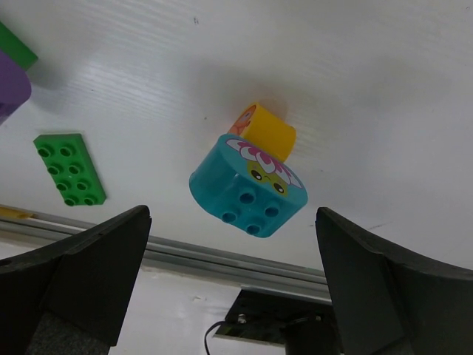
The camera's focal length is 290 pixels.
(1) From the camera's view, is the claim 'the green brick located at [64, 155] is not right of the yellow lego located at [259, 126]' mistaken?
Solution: no
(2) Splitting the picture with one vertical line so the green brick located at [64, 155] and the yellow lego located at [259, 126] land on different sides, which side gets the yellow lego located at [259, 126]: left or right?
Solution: right
